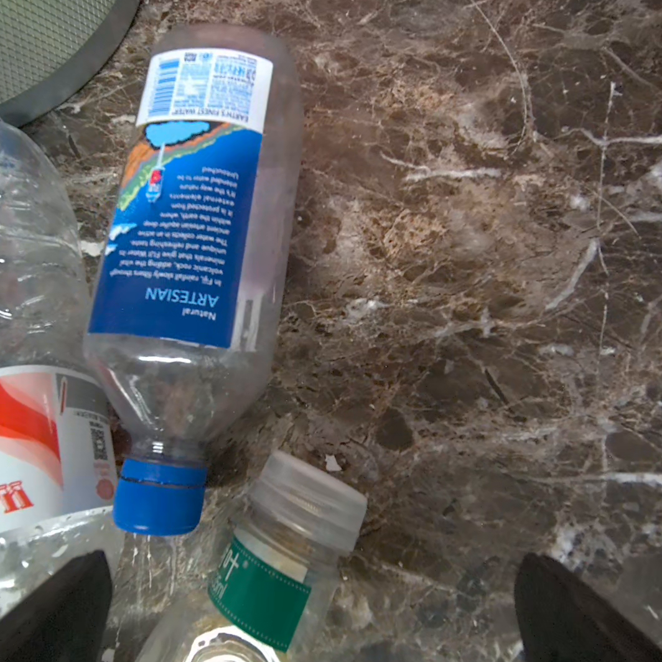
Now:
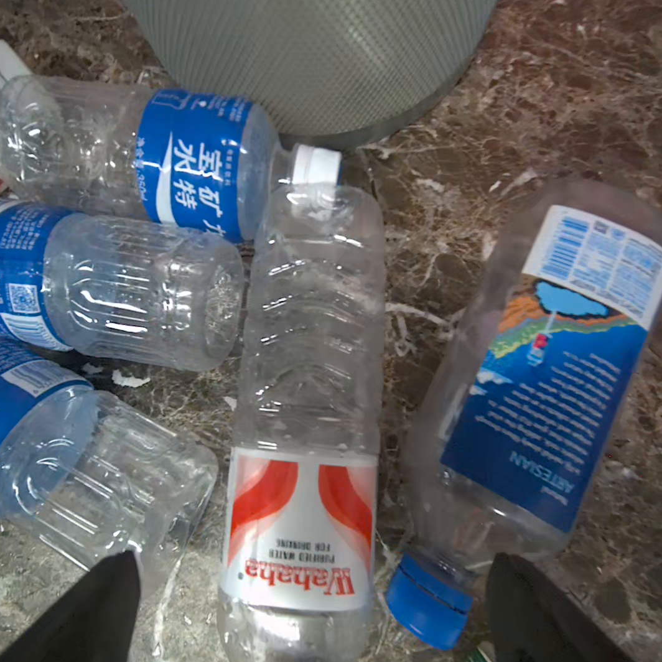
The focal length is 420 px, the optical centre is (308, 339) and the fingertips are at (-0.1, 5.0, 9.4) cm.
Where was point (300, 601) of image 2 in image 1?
out of view
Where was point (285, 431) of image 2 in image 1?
out of view
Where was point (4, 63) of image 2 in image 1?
out of view
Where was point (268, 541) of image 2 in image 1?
out of view
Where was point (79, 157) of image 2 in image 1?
out of view
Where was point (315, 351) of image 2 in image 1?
out of view
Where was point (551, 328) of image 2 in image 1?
[163, 161]
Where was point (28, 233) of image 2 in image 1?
out of view
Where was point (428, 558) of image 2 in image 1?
[142, 450]
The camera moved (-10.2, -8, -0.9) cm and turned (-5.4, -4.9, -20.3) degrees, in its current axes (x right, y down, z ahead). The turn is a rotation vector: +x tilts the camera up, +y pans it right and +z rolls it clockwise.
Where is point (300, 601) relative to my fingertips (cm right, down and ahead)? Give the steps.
Match in image 1: out of view, so can't triangulate
Depth by eye ≈ 14.6 cm
Right of the camera ≈ -0.3 cm
Down from the camera ≈ 8.5 cm
Offset = (right, down, depth) − fingertips = (-0.3, 8.5, 14.6) − (-0.1, 5.0, 9.4) = (-0.2, 3.5, 5.2) cm
Between the fingers? no
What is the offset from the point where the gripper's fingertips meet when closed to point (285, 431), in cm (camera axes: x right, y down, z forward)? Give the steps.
Match in image 1: out of view, so can't triangulate
Depth by eye ≈ 15.7 cm
Right of the camera ≈ -0.9 cm
Down from the camera ≈ 3.2 cm
Offset = (right, down, depth) − fingertips = (-0.9, 3.2, 15.7) − (-0.1, 5.0, 9.4) = (-0.8, -1.8, 6.3) cm
Between the fingers? no
